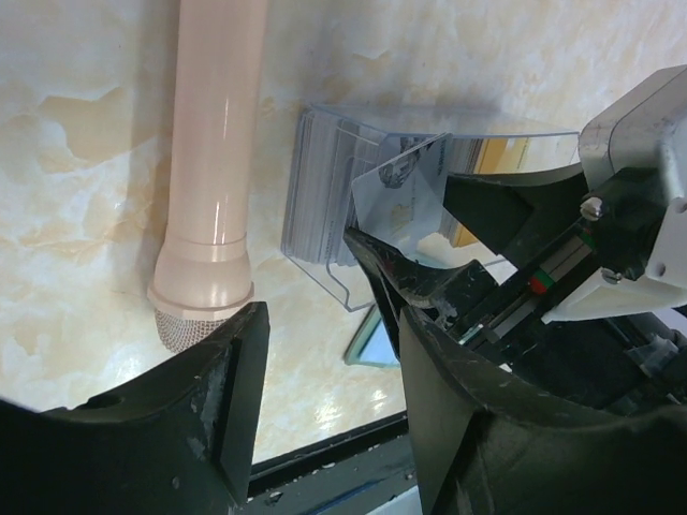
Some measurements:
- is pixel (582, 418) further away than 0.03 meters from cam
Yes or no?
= Yes
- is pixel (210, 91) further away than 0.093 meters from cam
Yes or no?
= Yes
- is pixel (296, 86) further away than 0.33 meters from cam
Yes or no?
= No
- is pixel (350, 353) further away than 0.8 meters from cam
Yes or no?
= No
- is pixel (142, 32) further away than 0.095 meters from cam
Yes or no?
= Yes
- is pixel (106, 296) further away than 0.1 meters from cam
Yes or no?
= Yes
